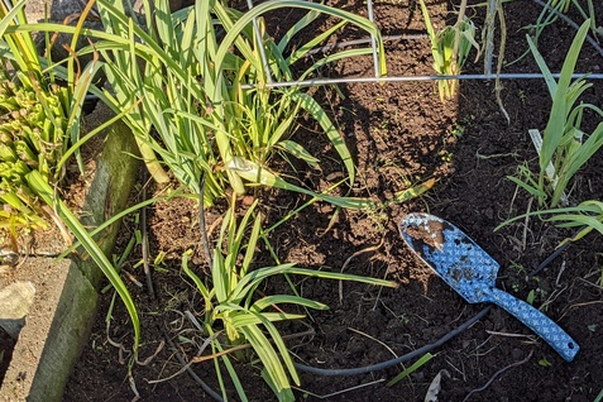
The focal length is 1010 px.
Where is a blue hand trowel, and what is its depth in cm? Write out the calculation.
Location: (475, 274)
Edges: (402, 218), (575, 355)
Size in the image = √((575 - 402)² + (355 - 218)²) = 221 px
Real size ≈ 27.5 cm
Depth = focal length × real size / size in the image = 1010 × 27.5 / 221 = 125.7 cm
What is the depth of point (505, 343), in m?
1.209
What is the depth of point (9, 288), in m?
1.235
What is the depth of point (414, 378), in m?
1.192
